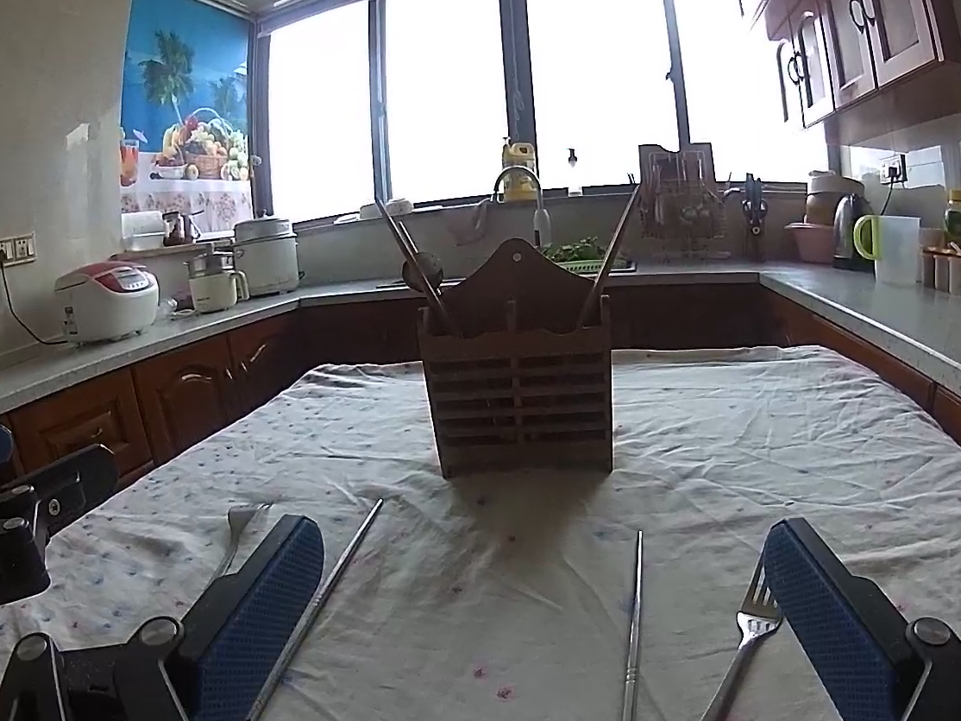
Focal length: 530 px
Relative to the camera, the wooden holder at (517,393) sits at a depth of 40.8 cm.
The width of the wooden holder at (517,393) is 14.3 cm.
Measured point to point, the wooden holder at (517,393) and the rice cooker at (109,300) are 127.3 cm apart.
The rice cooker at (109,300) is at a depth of 103.0 cm.
